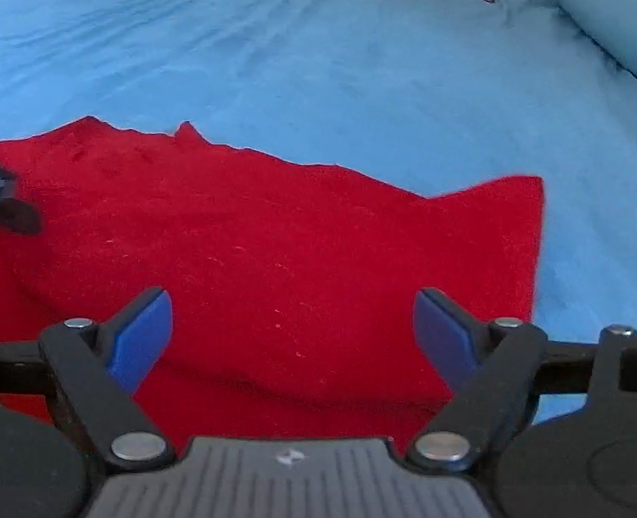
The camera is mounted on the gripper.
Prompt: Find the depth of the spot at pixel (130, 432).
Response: approx. 6.3 cm

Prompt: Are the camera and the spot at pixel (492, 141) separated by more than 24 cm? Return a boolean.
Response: true

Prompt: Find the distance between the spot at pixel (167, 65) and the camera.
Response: approx. 54.5 cm

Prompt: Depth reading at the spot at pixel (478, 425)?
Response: approx. 6.6 cm

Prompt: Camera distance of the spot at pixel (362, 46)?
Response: approx. 62.5 cm

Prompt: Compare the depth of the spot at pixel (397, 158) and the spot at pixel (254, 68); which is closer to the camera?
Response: the spot at pixel (397, 158)

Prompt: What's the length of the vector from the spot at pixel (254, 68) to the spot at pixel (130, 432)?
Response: approx. 53.6 cm

